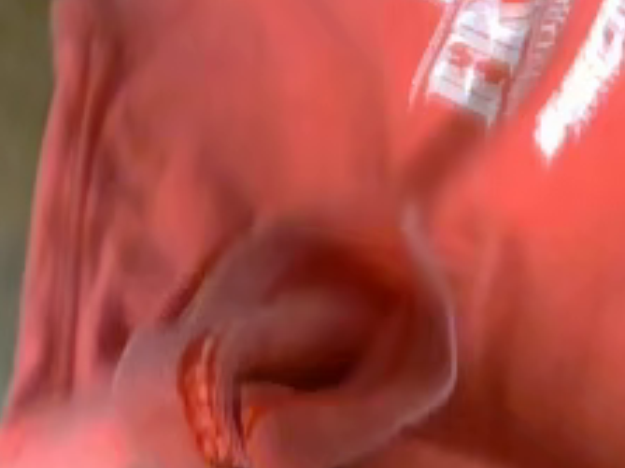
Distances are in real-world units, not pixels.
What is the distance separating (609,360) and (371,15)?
0.131 meters

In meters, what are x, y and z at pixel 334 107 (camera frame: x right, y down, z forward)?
(0.007, -0.040, 0.289)

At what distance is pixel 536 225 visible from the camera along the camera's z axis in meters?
0.283

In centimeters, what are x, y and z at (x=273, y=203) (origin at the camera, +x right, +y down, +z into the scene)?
(-1.2, -1.0, 28.4)

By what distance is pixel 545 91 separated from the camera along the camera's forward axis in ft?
0.944

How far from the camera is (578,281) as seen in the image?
0.281 metres

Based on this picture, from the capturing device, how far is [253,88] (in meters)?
0.291

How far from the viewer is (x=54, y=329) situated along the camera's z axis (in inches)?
10.96

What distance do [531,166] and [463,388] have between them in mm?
71

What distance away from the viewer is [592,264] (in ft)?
0.924

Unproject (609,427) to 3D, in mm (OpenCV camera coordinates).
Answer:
(89, 58, 275)

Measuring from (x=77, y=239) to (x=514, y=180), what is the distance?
0.137m

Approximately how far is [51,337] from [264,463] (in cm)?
20.0

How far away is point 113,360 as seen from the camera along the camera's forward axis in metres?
0.276

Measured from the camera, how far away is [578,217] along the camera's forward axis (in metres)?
0.283

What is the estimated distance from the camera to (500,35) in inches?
11.41

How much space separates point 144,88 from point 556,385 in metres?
0.158
